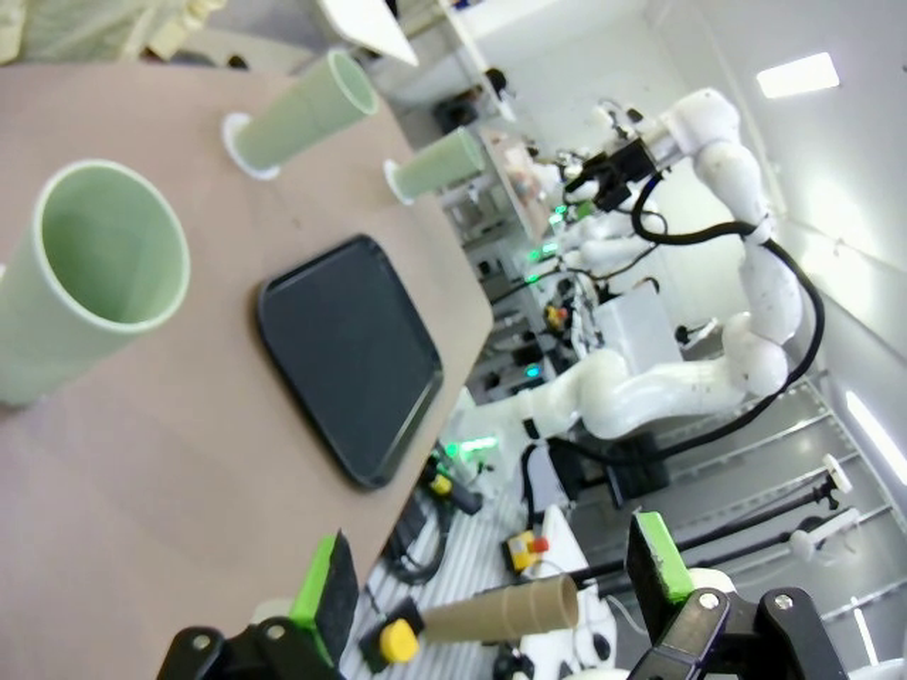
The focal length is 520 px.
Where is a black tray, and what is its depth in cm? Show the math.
Pixel: (347, 340)
Opposite edges: (306, 263), (404, 448)
Size in the image = √((404 - 306)² + (448 - 263)²) = 209 px
True size ≈ 25.9 cm
Depth = focal length × true size / size in the image = 520 × 25.9 / 209 = 64.4 cm
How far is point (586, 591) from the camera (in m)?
1.336
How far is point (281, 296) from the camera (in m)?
0.538
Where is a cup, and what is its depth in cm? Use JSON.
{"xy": [95, 275], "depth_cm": 24.4}
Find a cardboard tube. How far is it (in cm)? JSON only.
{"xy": [533, 608], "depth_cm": 70.7}
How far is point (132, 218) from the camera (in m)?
0.226
